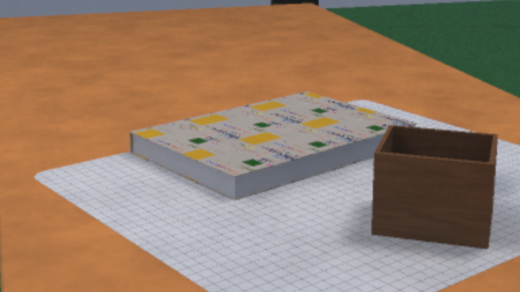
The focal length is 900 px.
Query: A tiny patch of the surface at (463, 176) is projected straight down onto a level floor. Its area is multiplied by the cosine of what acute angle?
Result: approx. 90°
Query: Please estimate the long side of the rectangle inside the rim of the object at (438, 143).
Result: approx. 8.2 centimetres
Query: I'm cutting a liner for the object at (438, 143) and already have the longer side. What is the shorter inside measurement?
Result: approx. 7.0 centimetres
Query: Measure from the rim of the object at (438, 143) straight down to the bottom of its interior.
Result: approx. 6.4 centimetres
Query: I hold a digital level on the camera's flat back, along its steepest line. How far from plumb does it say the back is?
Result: approx. 18°
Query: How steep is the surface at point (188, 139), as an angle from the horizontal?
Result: approx. 0°
